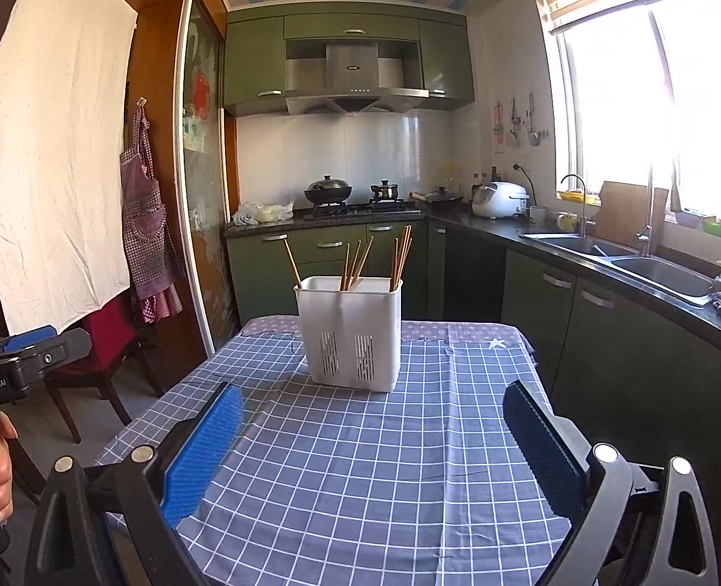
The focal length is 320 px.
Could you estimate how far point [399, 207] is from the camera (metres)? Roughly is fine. The camera is separated from point [399, 207] by 2.2 metres.
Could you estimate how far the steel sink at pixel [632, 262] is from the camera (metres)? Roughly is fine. The camera is separated from the steel sink at pixel [632, 262] by 0.8 metres.
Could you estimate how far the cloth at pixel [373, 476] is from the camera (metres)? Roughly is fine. The camera is separated from the cloth at pixel [373, 476] by 0.3 metres.
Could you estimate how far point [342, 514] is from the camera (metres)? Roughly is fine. The camera is separated from point [342, 514] by 0.3 metres.
